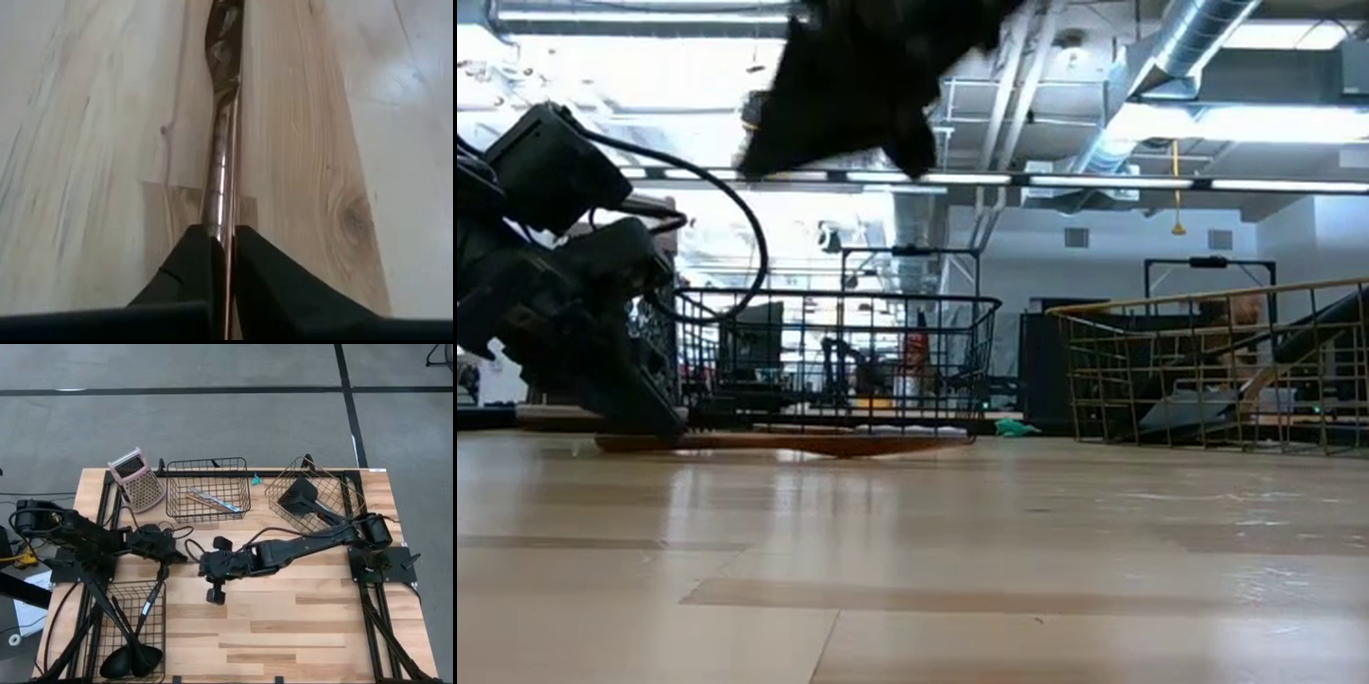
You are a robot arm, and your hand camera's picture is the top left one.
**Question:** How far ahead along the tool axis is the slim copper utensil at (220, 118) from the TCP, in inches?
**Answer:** 0.8 in

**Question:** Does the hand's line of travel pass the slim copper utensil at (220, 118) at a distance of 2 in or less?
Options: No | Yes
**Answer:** Yes

